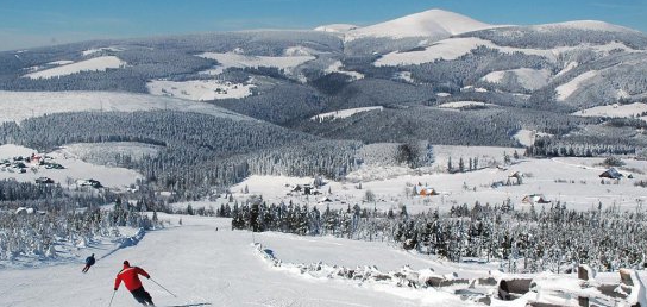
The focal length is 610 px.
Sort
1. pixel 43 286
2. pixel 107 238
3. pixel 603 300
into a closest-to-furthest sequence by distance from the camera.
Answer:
1. pixel 603 300
2. pixel 43 286
3. pixel 107 238

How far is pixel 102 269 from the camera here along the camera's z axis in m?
33.2

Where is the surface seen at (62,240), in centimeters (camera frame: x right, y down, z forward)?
(-2041, 685, 4742)

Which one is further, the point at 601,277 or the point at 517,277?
the point at 601,277

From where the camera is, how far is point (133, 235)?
63312mm

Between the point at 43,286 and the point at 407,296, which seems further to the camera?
the point at 43,286

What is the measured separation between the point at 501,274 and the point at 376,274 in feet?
21.5

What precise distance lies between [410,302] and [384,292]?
2.42 meters

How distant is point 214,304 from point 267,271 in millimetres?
11157

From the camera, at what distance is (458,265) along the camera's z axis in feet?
185

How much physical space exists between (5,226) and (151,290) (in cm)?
4939

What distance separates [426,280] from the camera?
22065 mm

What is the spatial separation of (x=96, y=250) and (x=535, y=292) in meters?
37.2

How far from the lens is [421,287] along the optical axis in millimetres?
21719

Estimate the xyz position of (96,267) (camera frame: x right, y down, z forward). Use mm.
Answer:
(-12993, 6525, 34735)

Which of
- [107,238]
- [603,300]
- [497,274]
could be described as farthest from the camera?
[107,238]

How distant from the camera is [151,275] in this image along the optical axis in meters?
29.6

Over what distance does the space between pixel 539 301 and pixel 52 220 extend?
232ft

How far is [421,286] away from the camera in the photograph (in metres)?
21.9

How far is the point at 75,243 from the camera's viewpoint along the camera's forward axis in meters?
46.4

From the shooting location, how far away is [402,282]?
74.5 ft

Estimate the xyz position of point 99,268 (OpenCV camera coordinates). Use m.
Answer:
(-12.57, 6.44, 33.95)

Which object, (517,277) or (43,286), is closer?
(517,277)
